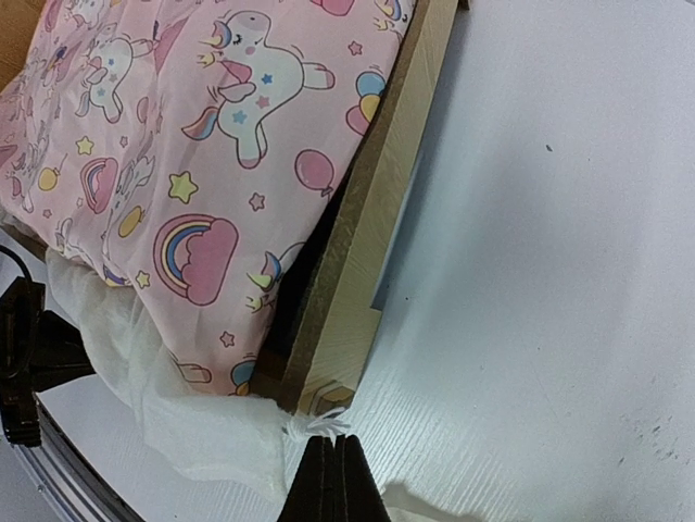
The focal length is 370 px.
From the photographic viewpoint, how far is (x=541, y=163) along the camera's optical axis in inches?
9.03

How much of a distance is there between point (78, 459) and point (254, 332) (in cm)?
37.1

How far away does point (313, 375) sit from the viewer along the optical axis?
5.73 inches

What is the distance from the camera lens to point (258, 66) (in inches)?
5.02

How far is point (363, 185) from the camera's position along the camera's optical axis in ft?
0.48

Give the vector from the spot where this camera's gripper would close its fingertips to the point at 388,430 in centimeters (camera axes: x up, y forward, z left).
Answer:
(-6.0, 13.8, -3.3)

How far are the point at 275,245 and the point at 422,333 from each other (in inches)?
5.35

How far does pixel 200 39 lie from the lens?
12.6 cm

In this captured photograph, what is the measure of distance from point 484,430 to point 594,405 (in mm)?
77

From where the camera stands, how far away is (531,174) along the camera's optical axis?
0.23 m

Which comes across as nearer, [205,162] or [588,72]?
[205,162]

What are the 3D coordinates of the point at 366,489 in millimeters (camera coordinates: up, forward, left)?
(-47, 67, -5)

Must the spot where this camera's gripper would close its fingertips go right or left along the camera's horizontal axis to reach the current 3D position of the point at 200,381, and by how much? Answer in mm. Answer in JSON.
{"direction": "left", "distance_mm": 56}

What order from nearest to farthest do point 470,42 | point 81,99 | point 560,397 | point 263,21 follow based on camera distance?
point 263,21, point 81,99, point 560,397, point 470,42

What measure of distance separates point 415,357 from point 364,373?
0.04 m

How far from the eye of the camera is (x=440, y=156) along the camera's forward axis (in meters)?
0.25

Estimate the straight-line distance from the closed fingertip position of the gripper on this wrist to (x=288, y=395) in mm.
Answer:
53

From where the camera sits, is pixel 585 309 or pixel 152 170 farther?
pixel 585 309

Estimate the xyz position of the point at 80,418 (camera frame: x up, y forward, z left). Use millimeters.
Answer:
(-172, 319, 286)

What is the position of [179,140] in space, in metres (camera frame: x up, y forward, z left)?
(0.045, 0.125, 0.059)

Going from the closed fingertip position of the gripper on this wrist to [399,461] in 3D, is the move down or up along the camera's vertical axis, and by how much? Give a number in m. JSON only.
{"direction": "down", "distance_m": 0.082}

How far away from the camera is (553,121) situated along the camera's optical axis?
0.757 feet

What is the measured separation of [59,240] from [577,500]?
38.6cm

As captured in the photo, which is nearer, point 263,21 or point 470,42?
point 263,21

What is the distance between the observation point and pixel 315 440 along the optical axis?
87 millimetres

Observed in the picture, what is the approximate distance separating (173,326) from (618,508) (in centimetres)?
30.1

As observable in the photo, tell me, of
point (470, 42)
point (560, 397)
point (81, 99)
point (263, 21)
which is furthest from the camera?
point (470, 42)
